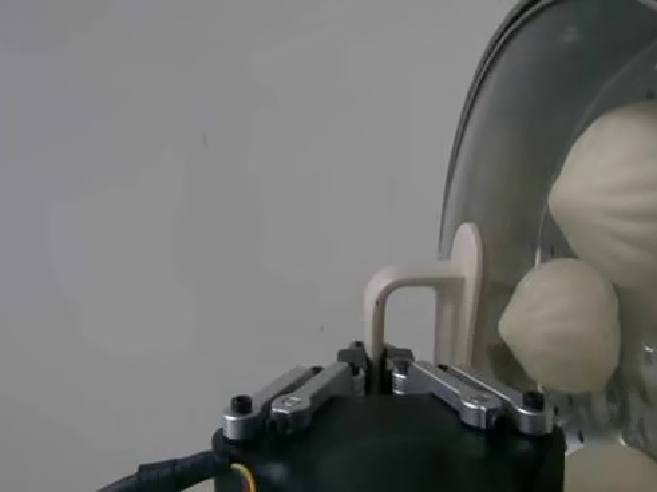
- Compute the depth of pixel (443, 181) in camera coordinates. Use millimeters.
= 513
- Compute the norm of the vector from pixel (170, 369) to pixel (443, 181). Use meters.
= 0.408
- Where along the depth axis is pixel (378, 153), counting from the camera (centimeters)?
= 51.1
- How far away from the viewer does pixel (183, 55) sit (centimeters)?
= 51.2
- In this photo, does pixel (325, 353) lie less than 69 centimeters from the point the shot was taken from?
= yes
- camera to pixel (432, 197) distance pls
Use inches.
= 20.3
